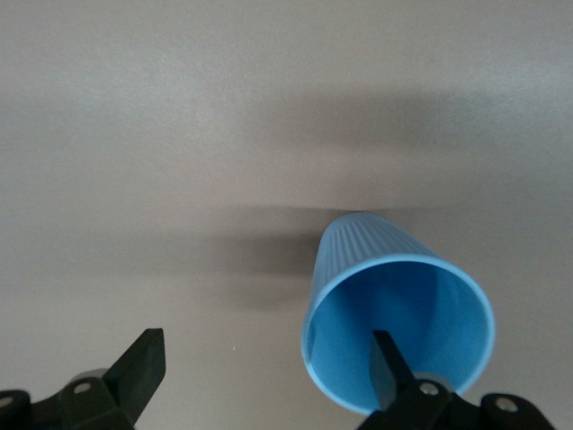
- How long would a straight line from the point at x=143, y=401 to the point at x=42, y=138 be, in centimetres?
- roughly 19.1 centimetres
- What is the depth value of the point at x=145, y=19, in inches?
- Roughly 8.2 inches.
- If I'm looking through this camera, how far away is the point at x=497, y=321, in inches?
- Estimated at 10.3 inches.
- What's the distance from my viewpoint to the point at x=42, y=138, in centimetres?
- Depth: 23.1 centimetres.
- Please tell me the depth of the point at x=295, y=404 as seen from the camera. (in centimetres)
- Looks like 29.0 centimetres.
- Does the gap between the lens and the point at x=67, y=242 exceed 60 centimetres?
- nope
